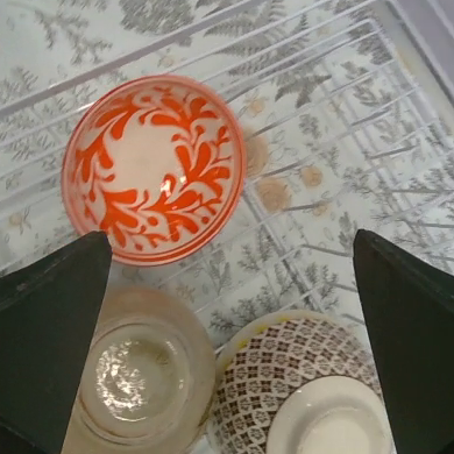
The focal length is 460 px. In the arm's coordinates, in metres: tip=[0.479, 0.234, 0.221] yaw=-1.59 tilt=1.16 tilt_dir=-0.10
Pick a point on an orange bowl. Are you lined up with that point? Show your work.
Orange bowl: pixel (155, 160)
Where the gripper would land if lowered vertically: (180, 280)
Gap right in the picture ≈ -0.023 m
Gap up in the picture ≈ 0.077 m
Picture right, in the arm's axes = (cos(yaw), sin(yaw)) = (cos(-1.59), sin(-1.59)) = (-0.019, -1.000)
Picture up, in the arm's axes = (-sin(yaw), cos(yaw)) = (1.000, -0.019)
Move = gap right × picture right + gap up × picture up = -0.023 × (-0.019, -1.000) + 0.077 × (1.000, -0.019) = (0.077, 0.022) m
Goal = tip + move = (0.479, 0.234) + (0.077, 0.022) = (0.556, 0.256) m
Length of the move = √(0.077² + 0.022²) = 0.080 m
Lined up (within 0.02 m)? 0.080 ≥ 0.02, so no
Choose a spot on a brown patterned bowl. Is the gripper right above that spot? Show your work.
Brown patterned bowl: pixel (295, 349)
Where the gripper would land if lowered vertically: (180, 280)
Gap right in the picture ≈ 0.063 m
Gap up in the picture ≈ -0.043 m
Picture right, in the arm's axes = (cos(yaw), sin(yaw)) = (cos(-1.59), sin(-1.59)) = (-0.019, -1.000)
Picture up, in the arm's axes = (-sin(yaw), cos(yaw)) = (1.000, -0.019)
Move = gap right × picture right + gap up × picture up = 0.063 × (-0.019, -1.000) + (-0.043) × (1.000, -0.019) = (-0.044, -0.062) m
Goal = tip + move = (0.479, 0.234) + (-0.044, -0.062) = (0.435, 0.172) m
Length of the move = √((-0.044)² + (-0.062)²) = 0.076 m
Lined up (within 0.02 m)? 0.076 ≥ 0.02, so no
